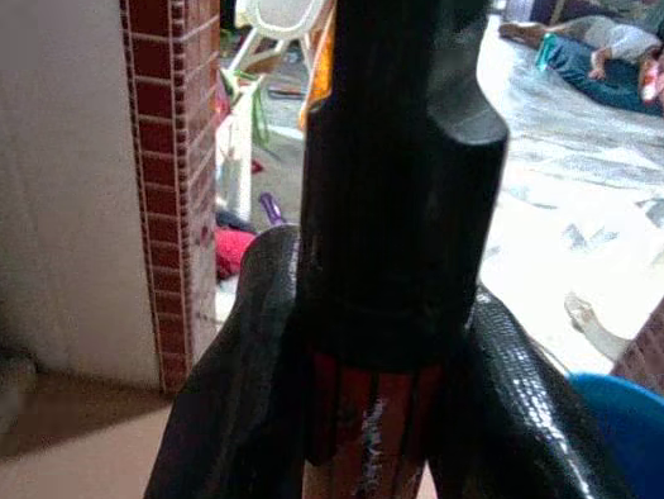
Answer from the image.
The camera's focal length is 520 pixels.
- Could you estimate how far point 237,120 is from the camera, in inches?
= 43.1
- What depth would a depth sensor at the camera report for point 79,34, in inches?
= 23.0
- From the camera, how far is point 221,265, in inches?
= 48.2
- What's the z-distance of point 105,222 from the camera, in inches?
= 29.4
